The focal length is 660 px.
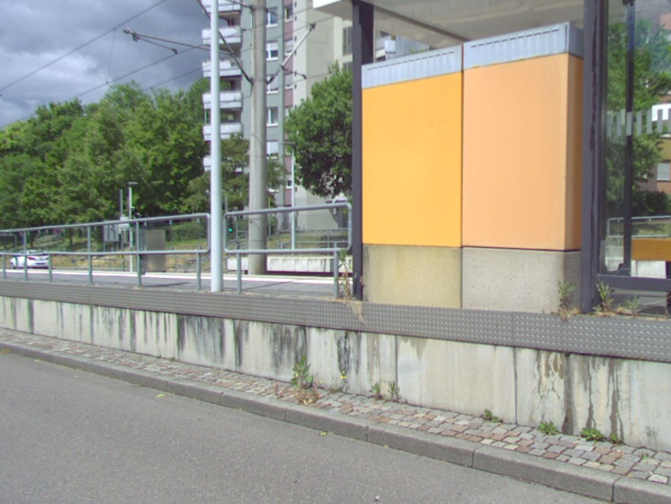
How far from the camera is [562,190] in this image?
4.40 meters

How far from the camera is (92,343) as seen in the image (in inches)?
388

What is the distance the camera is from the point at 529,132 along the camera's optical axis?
15.1 ft

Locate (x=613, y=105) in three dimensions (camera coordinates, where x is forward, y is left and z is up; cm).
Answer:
(432, -192, 98)

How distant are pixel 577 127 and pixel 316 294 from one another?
2939mm

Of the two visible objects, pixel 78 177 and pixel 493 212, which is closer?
pixel 493 212

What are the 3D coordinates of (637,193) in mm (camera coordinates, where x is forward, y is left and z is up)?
(4112, -1988, 376)

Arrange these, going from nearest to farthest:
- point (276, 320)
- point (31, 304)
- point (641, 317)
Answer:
1. point (641, 317)
2. point (276, 320)
3. point (31, 304)

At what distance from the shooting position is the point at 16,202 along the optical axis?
215 feet

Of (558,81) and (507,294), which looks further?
(507,294)

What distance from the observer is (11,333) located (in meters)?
11.4

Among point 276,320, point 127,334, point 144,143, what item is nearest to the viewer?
point 276,320

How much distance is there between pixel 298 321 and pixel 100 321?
14.4 ft

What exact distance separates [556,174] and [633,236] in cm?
67

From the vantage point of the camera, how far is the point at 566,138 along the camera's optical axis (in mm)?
4408

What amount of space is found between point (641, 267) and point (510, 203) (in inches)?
40.8

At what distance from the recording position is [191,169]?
64.0 meters

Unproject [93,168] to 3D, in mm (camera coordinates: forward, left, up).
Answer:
(51435, 17730, 6026)

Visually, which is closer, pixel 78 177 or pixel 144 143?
pixel 78 177

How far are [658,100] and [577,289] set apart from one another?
136 cm

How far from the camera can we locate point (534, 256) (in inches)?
182

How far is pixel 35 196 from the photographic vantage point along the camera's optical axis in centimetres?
5736

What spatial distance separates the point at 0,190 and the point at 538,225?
68.8 meters
